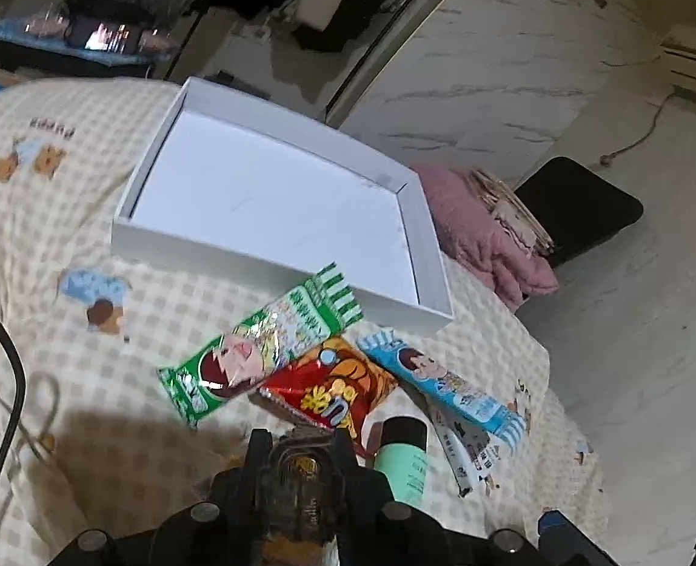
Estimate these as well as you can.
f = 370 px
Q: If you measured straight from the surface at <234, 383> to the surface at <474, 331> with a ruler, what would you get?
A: about 26.1cm
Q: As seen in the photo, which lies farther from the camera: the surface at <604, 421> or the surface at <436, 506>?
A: the surface at <604, 421>
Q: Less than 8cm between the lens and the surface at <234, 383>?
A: no
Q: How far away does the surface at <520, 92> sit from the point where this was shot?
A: about 115.2cm
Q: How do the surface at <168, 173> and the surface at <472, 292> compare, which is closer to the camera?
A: the surface at <168, 173>
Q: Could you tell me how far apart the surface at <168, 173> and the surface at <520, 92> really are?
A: about 134.6cm
